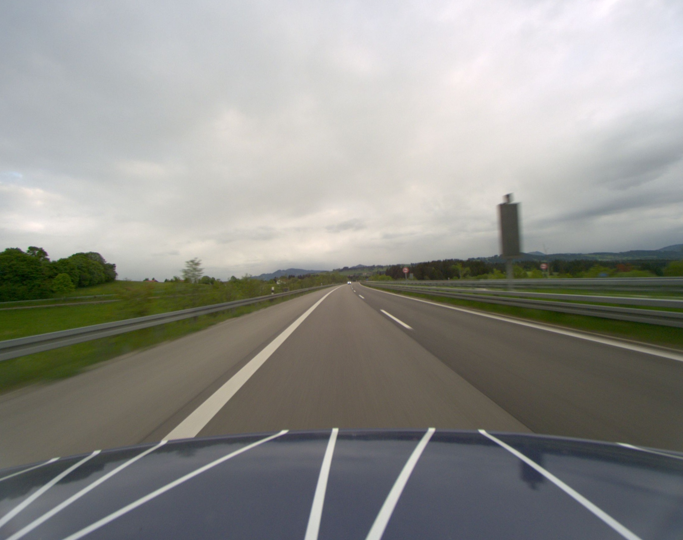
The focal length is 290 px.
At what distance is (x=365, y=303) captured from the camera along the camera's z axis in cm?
2089

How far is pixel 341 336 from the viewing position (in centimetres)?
867

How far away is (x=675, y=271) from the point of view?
83.8ft

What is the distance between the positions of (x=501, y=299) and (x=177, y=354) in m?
12.1

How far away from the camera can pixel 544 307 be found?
972cm

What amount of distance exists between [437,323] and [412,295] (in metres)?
15.3

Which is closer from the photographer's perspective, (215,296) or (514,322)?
(514,322)

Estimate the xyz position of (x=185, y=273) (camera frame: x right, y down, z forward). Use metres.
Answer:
(-12.72, 0.34, 22.82)

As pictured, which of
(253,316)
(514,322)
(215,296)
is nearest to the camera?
(514,322)

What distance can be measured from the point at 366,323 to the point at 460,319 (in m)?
3.92

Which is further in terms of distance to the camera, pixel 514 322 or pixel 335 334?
pixel 514 322

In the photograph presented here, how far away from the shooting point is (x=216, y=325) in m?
11.7

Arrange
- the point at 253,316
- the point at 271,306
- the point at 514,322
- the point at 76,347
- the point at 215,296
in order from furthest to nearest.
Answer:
1. the point at 215,296
2. the point at 271,306
3. the point at 253,316
4. the point at 514,322
5. the point at 76,347

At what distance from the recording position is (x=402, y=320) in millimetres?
11865

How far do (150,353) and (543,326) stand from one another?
11417mm

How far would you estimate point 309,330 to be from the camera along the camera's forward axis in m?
9.91

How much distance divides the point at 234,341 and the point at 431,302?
1518 centimetres

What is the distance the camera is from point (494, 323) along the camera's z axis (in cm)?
1059

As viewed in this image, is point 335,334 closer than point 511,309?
Yes

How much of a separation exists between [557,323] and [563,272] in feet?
141

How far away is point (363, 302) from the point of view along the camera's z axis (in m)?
21.5

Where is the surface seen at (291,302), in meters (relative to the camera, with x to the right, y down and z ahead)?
(-4.29, 2.80, 23.75)

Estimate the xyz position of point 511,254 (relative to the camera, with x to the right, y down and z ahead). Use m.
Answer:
(8.16, -0.73, 14.08)
